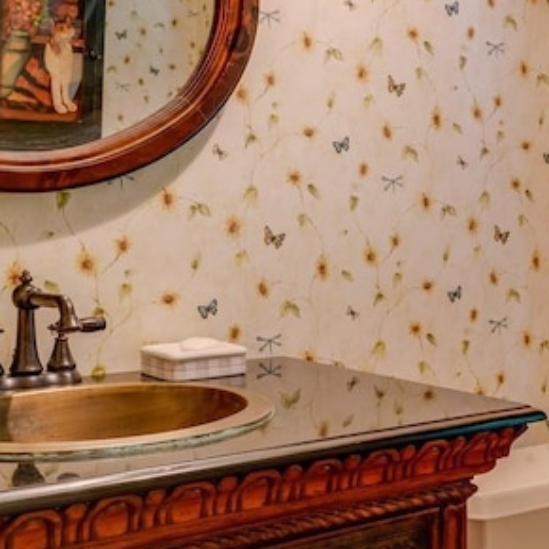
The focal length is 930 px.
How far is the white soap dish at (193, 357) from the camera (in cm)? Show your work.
Edges: (139, 361), (246, 358)
Physical span ≈ 17.5 cm
Span in pixels = √((246 - 139)² + (361 - 358)²) = 107 px
Depth = focal length × physical span / span in pixels = 930 × 17.5 / 107 = 152.1 cm
